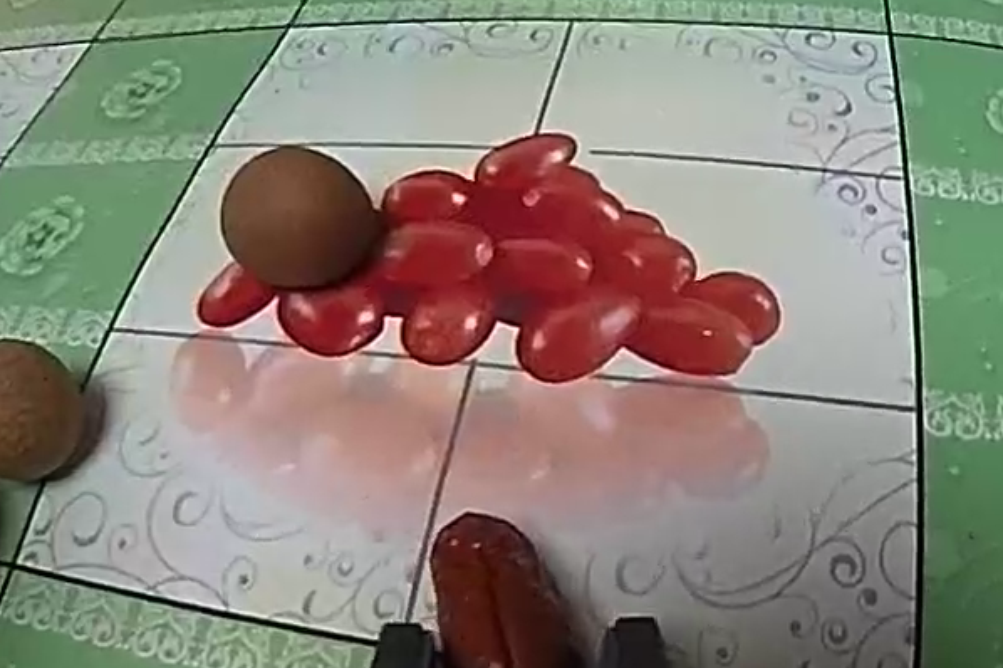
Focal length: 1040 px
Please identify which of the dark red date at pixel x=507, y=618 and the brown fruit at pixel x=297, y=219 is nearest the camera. the dark red date
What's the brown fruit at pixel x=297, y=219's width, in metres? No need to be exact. 0.03 metres
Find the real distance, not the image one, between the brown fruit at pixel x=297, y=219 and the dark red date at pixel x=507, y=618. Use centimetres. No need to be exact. 7 centimetres
